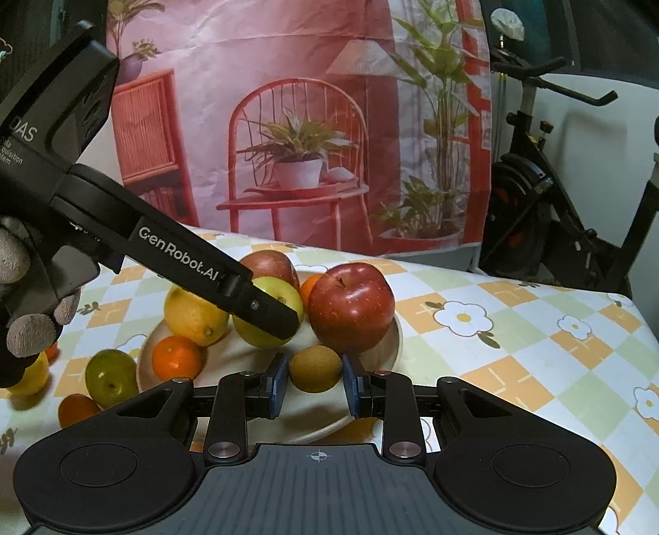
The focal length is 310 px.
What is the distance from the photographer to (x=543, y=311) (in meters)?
0.249

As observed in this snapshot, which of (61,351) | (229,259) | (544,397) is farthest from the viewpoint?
(61,351)

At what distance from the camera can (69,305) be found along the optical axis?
11.3 cm

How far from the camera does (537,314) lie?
24.5cm

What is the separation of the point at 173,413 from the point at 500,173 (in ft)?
4.190

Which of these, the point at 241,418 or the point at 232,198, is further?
the point at 232,198

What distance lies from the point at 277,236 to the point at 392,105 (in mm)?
550

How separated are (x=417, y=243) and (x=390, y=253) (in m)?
0.111

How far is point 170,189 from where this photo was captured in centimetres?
78.0

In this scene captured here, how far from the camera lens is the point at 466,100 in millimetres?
818

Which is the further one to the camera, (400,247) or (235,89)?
(400,247)

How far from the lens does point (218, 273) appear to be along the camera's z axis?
0.114 metres

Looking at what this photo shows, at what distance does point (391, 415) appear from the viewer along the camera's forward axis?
0.072 metres

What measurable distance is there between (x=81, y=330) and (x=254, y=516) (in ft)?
1.170

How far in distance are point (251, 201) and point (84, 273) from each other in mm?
797

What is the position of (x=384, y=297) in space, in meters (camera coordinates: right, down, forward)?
(0.044, 0.006, 0.194)

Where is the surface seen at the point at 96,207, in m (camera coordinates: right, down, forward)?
(-0.070, -0.026, 0.078)

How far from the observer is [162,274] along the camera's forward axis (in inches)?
3.96

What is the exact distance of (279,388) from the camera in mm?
112

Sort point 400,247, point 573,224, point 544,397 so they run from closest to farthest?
1. point 544,397
2. point 573,224
3. point 400,247

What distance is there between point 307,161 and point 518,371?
31.58 inches

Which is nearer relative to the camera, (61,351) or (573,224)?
(61,351)

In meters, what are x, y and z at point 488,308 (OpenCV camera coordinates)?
(0.166, 0.020, 0.263)
